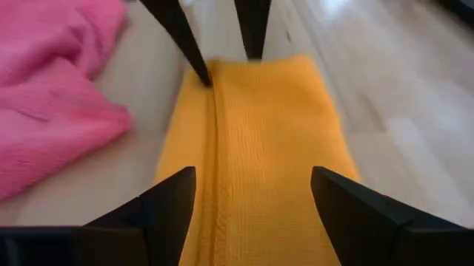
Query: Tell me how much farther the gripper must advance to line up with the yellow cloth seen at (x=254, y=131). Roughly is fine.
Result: That'd be 5 cm.
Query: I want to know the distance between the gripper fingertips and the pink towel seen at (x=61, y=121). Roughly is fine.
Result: The pink towel seen at (x=61, y=121) is 14 cm away.
